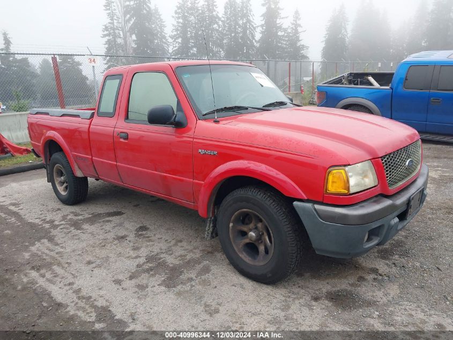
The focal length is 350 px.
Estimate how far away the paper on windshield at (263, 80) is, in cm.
413.3
